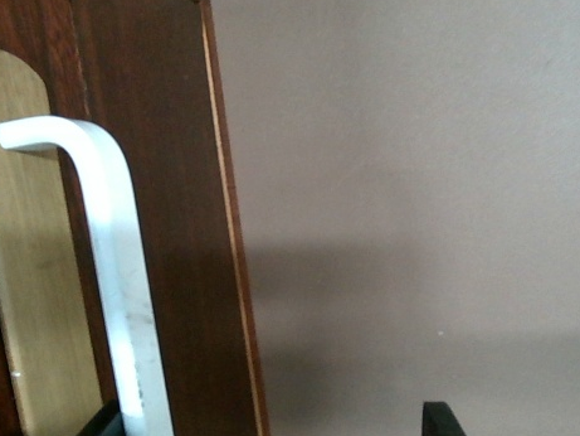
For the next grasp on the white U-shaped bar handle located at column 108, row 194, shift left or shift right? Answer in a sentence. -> The side of the gripper that the white U-shaped bar handle located at column 108, row 194 is on is the left.
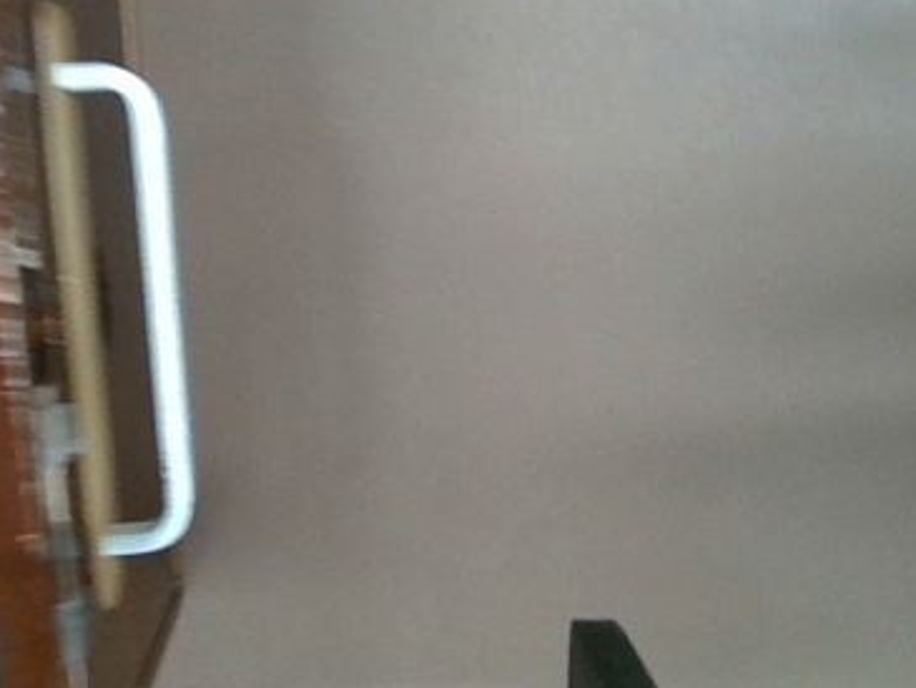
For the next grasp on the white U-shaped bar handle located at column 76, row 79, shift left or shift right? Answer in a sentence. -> The side of the gripper that the white U-shaped bar handle located at column 76, row 79 is on is the left.
